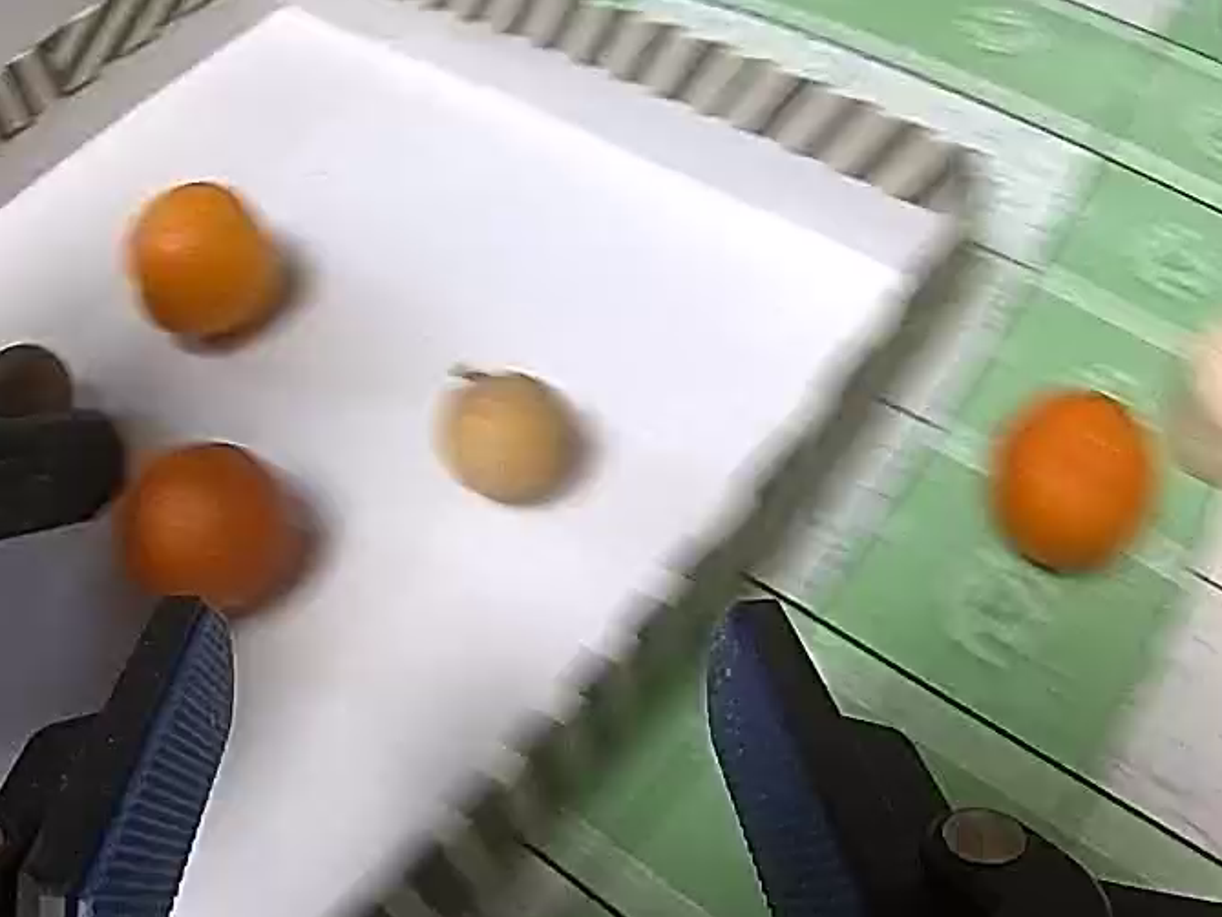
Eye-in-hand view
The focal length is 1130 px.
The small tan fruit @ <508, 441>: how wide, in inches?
1.0 inches
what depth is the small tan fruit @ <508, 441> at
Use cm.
19.0 centimetres
